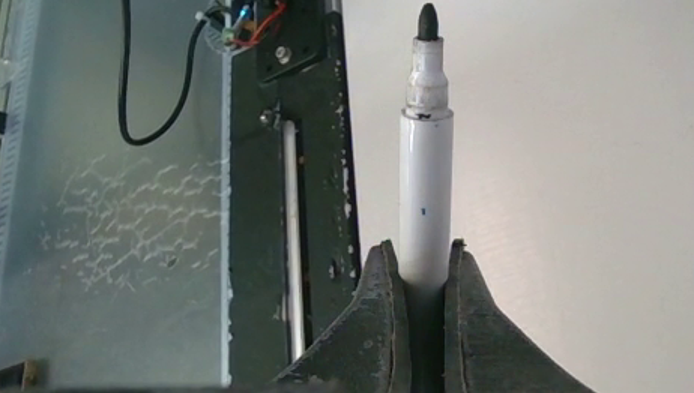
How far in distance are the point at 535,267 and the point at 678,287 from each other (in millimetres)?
82

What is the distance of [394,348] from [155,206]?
54.9cm

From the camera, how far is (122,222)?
25.04 inches

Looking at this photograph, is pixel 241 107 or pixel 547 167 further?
pixel 241 107

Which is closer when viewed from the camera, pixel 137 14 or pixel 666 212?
pixel 666 212

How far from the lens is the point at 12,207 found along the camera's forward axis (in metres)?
0.773

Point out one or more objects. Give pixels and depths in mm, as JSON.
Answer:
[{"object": "white black-tipped pen", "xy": [422, 167], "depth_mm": 105}]

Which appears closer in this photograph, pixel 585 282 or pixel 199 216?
pixel 585 282

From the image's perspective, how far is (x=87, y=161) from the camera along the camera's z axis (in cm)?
70.5

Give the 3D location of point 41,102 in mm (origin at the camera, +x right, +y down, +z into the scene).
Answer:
(-352, -110, 806)

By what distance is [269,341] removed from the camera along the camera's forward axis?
0.483 metres

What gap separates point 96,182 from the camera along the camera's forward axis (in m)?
0.682

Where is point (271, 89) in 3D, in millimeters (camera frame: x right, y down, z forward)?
(-62, -90, 556)

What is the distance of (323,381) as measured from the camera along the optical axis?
0.079 meters

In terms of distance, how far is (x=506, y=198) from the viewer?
396 millimetres

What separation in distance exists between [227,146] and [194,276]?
0.113 m

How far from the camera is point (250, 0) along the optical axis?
1.972 ft

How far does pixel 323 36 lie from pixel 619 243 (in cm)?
29.6
